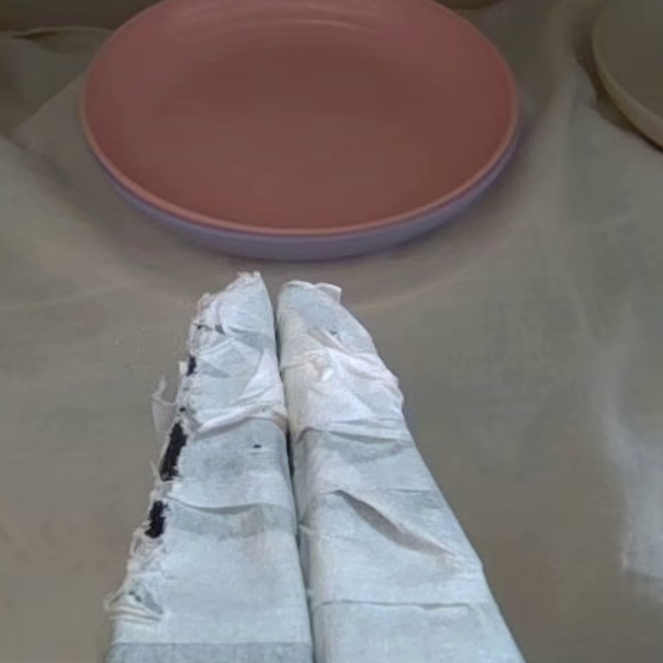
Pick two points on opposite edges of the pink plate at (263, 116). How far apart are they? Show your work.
Actual span ≈ 19.7 cm
Edges: (81, 116), (518, 116)
Span in the image = 518 − 81 = 437 px
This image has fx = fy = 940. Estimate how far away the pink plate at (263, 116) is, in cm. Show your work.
Distance = focal length × actual span / span in the image = 940 × 19.7 / 437 = 42.4 cm
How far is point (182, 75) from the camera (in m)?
0.480
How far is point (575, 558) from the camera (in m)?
0.429
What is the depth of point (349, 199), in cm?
41.8
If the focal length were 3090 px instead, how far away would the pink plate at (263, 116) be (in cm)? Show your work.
Distance = focal length × actual span / span in the image = 3090 × 19.7 / 437 = 139.3 cm
